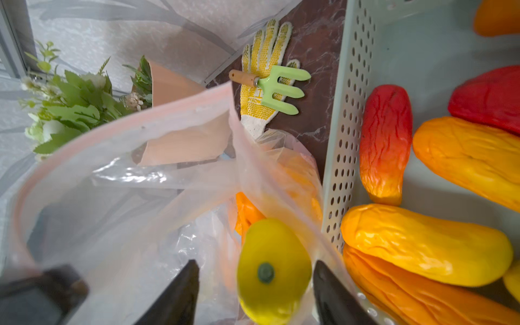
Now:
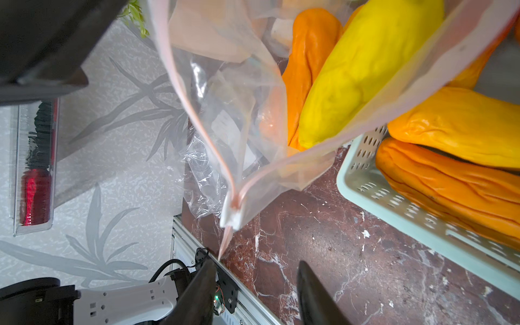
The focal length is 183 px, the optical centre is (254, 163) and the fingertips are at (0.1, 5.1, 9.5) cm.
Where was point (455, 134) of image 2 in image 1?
[397, 254]
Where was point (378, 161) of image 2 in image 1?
[346, 266]
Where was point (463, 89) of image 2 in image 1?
[390, 208]
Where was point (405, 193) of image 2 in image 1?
[376, 305]
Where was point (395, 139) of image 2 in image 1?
[352, 247]
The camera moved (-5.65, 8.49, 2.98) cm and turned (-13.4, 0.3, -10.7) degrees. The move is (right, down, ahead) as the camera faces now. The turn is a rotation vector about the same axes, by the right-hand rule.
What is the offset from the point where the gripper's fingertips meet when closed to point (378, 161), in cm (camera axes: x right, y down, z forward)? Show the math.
Match in image 1: (346, 266)
Lens distortion: small, but non-square pixels can throw off triangulation
Depth by eye ≈ 22.0 cm
Right of the camera = (x - centre x) · depth / focal length = (378 - 254) · 22.0 / 183 = 14.9 cm
Down from the camera = (y - centre y) · depth / focal length = (161 - 163) · 22.0 / 183 = -0.2 cm
From the fingertips = (right, down, depth) - fingertips = (14.9, -0.2, 22.0) - (0.1, 5.1, 9.5) = (14.8, -5.3, 12.5) cm
Would closing now pinch that exact spot? no
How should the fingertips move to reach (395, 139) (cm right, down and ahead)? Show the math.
Match in image 1: (352, 247)
Lens distortion: small, but non-square pixels can throw off triangulation
Depth by eye ≈ 21.0 cm
Right of the camera ≈ 16.3 cm
Down from the camera ≈ -2.6 cm
From the fingertips = (right, down, depth) - fingertips = (16.3, -2.6, 21.0) - (0.1, 5.1, 9.5) = (16.2, -7.7, 11.5) cm
Would closing now pinch that exact spot? no
